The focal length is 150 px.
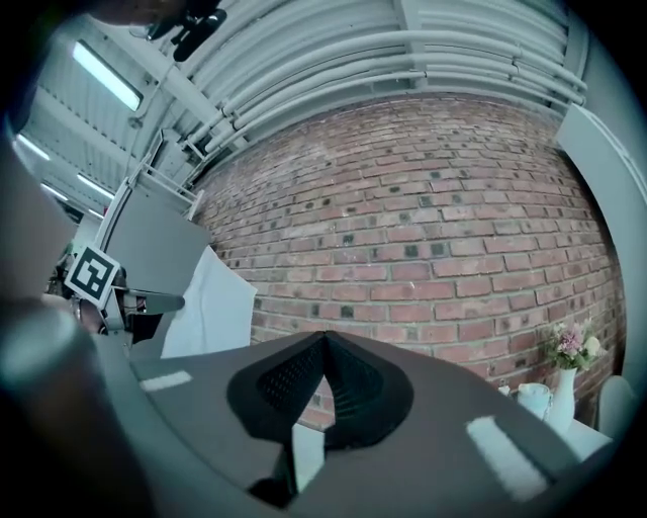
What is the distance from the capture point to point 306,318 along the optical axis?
470mm

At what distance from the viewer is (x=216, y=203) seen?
1.027 m

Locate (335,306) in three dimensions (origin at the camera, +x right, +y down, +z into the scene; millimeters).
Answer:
(28, 149, 449)

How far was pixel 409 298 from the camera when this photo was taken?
0.377m

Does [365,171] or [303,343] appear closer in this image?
[303,343]

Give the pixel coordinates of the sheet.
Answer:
(214,310)

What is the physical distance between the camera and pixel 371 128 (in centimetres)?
65.0

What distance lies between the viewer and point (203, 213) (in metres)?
1.091

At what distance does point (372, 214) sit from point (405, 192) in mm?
146

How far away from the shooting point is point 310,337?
0.318 ft

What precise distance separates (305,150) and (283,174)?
203 mm

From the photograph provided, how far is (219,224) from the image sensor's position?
0.889 meters

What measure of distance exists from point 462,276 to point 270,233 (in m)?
0.720

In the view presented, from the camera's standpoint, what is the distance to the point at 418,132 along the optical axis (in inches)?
21.15

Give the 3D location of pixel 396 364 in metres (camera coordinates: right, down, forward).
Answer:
(0.034, 0.052, 0.061)

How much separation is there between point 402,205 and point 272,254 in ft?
1.723

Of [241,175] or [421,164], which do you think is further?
[241,175]

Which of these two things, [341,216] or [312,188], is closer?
[341,216]
